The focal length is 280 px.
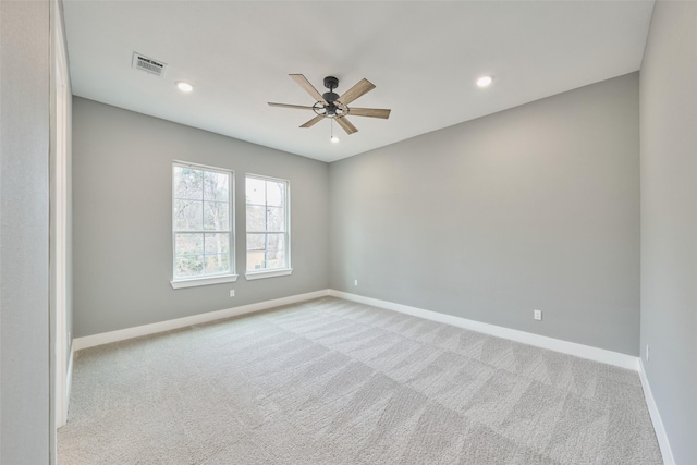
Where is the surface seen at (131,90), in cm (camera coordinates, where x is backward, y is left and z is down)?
(-302, 236, -153)

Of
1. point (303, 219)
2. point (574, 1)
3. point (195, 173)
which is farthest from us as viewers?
point (303, 219)

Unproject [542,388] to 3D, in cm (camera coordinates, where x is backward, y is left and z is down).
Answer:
(-239, -167, 134)

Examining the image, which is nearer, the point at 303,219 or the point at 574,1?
the point at 574,1

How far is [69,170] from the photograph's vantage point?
251 cm

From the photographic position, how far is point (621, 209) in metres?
2.75

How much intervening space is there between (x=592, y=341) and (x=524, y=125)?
2.50m

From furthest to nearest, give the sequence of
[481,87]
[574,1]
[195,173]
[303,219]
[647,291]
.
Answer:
[303,219]
[195,173]
[481,87]
[647,291]
[574,1]

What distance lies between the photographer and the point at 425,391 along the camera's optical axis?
7.70 ft

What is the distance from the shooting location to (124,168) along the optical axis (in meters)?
3.48

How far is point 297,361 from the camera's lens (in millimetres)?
2902

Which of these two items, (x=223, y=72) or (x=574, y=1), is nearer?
(x=574, y=1)

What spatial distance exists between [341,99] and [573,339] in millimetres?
3479

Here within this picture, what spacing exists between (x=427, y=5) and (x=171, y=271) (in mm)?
4125

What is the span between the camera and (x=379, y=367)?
2.76 meters

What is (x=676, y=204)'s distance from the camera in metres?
1.51

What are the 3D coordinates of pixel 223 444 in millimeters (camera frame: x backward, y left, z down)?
(-1772, 795, 1353)

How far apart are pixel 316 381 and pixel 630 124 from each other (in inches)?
152

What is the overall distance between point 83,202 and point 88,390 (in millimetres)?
2057

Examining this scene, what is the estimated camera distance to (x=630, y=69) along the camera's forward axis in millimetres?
2623

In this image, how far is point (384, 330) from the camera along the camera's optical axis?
3.77 metres

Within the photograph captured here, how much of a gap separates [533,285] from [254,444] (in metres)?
3.25

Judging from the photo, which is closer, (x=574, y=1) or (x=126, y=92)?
(x=574, y=1)
